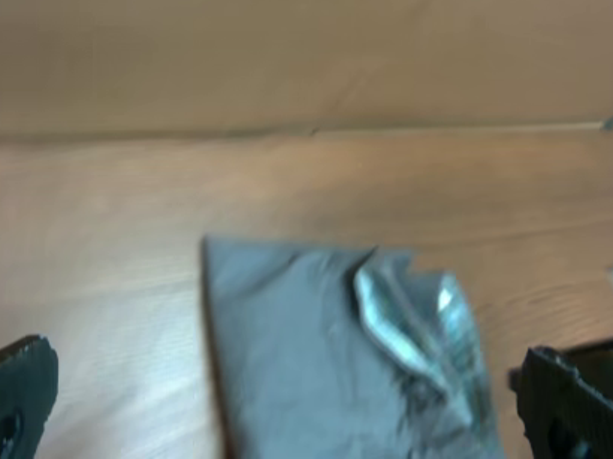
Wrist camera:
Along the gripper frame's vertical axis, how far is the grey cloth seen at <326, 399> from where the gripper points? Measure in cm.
The gripper should go 29.4 cm down.

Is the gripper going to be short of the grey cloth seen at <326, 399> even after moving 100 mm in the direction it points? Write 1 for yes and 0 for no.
1

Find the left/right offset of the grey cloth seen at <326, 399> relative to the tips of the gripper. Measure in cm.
3.3 cm right, roughly.

